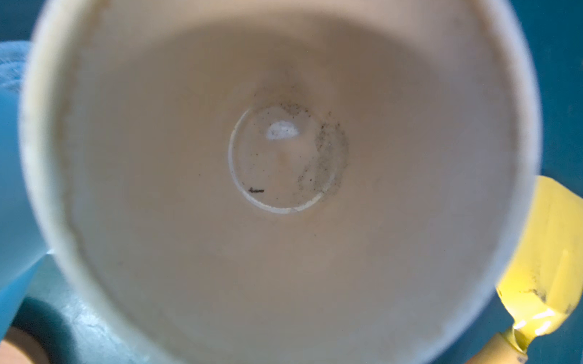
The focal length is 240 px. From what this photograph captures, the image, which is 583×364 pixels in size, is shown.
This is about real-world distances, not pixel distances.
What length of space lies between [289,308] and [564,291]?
19.2cm

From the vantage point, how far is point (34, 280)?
5.58 inches

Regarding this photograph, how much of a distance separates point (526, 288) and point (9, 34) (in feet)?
1.03

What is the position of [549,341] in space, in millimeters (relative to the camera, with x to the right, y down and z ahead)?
(205, 120, 205)

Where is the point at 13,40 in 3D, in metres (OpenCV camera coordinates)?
(-0.142, -0.067, 0.117)

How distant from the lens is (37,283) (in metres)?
0.14

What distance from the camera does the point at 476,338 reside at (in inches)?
7.52

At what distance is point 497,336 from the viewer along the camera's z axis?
0.554ft

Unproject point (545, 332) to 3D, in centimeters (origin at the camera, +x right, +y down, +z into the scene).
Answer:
(15.6, 8.7, 15.8)

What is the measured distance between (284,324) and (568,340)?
0.28 metres

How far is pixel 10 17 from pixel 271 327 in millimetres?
184

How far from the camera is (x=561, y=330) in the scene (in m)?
0.20

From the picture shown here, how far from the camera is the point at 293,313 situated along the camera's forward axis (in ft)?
0.20

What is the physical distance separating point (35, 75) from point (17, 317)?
0.19 metres

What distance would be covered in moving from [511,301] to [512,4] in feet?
0.55

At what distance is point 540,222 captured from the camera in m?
0.16

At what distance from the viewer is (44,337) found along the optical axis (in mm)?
149

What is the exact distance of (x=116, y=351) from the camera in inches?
6.21
